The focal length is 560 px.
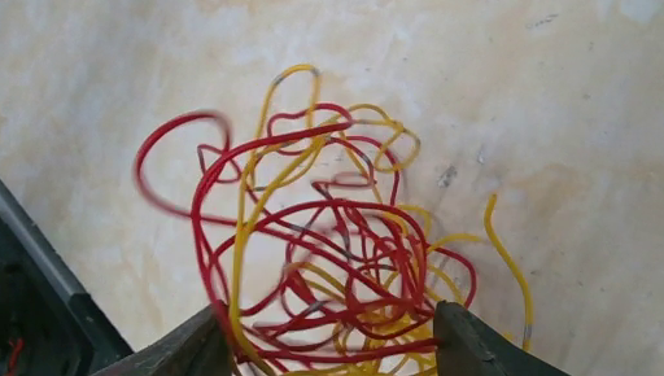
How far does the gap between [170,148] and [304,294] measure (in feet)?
0.45

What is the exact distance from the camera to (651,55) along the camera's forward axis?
177 millimetres

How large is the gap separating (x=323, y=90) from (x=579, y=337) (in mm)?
152

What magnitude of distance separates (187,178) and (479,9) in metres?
0.17

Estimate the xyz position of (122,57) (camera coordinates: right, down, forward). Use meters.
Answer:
(-0.136, -0.084, 0.377)

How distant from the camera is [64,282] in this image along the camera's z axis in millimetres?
369

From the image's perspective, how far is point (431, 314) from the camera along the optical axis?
173 mm

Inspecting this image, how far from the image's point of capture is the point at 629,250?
6.62 inches

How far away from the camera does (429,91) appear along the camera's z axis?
0.23 m

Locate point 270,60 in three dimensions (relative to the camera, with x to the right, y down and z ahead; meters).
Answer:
(-0.030, -0.063, 0.288)

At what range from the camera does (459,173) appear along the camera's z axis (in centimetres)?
21.0

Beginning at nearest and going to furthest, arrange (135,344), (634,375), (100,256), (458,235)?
1. (634,375)
2. (458,235)
3. (135,344)
4. (100,256)

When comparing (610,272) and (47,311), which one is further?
(47,311)

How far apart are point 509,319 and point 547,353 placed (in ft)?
0.06

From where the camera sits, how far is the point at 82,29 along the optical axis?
1.369ft

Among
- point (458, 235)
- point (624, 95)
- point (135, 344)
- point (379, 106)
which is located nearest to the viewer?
point (624, 95)

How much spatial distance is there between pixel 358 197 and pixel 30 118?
0.33 metres

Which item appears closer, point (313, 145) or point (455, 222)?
point (455, 222)

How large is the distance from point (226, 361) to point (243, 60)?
0.20m

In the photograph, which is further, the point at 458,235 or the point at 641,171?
the point at 458,235

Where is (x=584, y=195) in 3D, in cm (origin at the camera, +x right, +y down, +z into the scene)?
(8.2, 0.2, 18.0)

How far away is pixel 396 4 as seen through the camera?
0.24 metres

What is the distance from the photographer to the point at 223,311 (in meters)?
0.14
